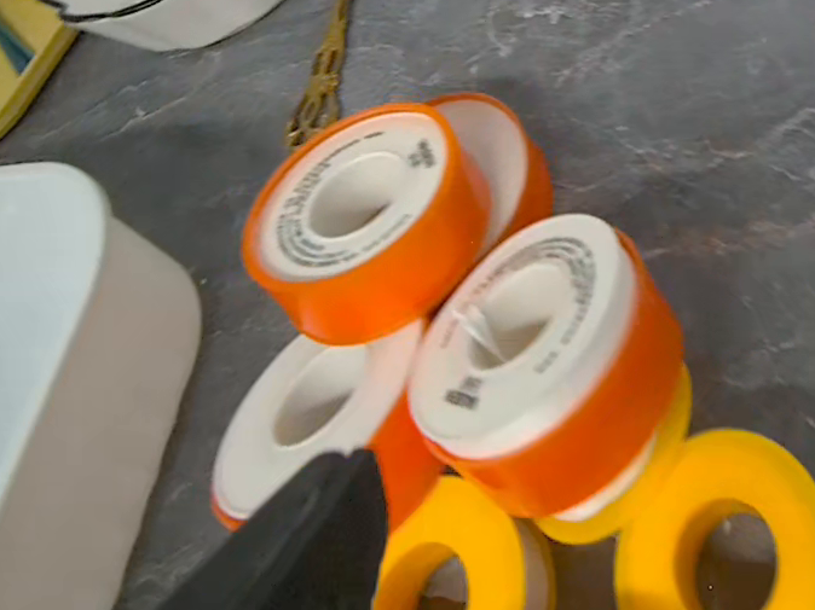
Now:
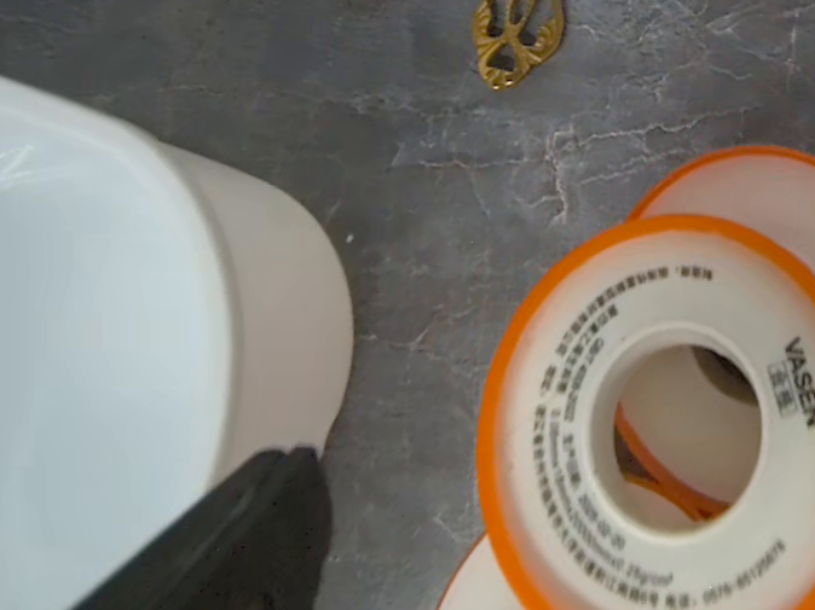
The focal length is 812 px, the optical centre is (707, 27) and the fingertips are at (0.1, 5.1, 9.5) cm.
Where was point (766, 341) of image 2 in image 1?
[408, 146]
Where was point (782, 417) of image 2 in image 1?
[413, 169]
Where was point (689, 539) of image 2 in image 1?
[358, 232]
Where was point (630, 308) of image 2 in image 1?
[337, 161]
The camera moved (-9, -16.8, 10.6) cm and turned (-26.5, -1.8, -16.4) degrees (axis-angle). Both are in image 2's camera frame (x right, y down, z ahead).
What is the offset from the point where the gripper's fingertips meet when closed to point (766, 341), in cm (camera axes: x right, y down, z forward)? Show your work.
Match in image 1: (408, 146)
Lens distortion: small
Without the rotation = (408, 146) rotated by (26.5, 1.8, 16.4) degrees = (452, -327)
Parallax in y = -327 - 341 = -668 px
Pixels from centre = -327 - 27 = -354 px
Depth = (focal length * move down - pixels from centre * move ahead) / parallax = (812 * (-16.8) - (-354) * 10.6) / (-668) = (-13641.6 - (-3752.4)) / (-668) = -9889.2 / (-668) = 14.8 cm
Right of the camera ≈ 1.1 cm
Down from the camera ≈ 5.3 cm
From the fingertips = (right, down, depth) - fingertips = (1.1, 5.3, 14.8) - (0.1, 5.1, 9.5) = (1.0, 0.2, 5.3) cm
Between the fingers? no
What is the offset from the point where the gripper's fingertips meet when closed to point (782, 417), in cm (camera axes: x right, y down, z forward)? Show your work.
Match in image 1: (413, 169)
Lens distortion: small
Without the rotation = (413, 169) rotated by (26.5, 1.8, 16.4) degrees = (454, -300)
Parallax in y = -300 - 417 = -717 px
Pixels from centre = -300 - 27 = -327 px
Depth = (focal length * move down - pixels from centre * move ahead) / parallax = (812 * (-16.8) - (-327) * 10.6) / (-717) = (-13641.6 - (-3466.2)) / (-717) = -10175.4 / (-717) = 14.2 cm
Right of the camera ≈ 1.3 cm
Down from the camera ≈ 6.3 cm
From the fingertips = (right, down, depth) - fingertips = (1.3, 6.3, 14.2) - (0.1, 5.1, 9.5) = (1.2, 1.2, 4.7) cm
Between the fingers? no
